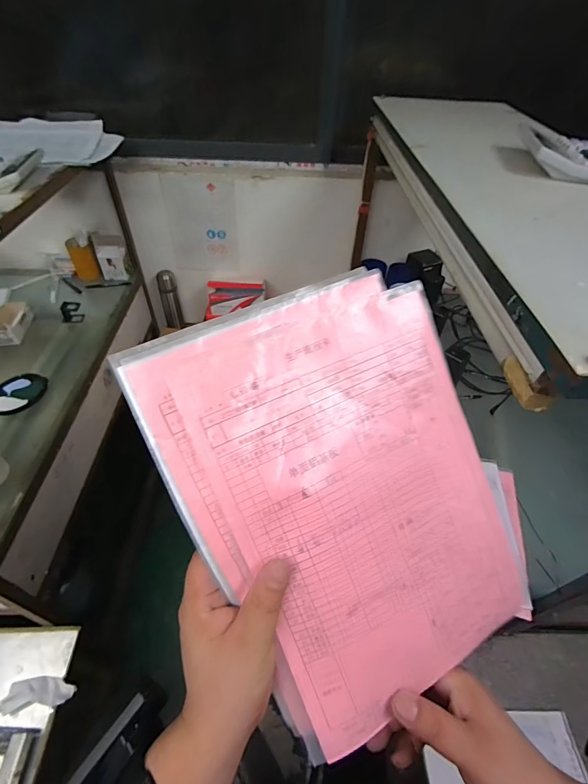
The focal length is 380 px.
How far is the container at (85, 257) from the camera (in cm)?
115.8
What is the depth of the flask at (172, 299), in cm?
130.2
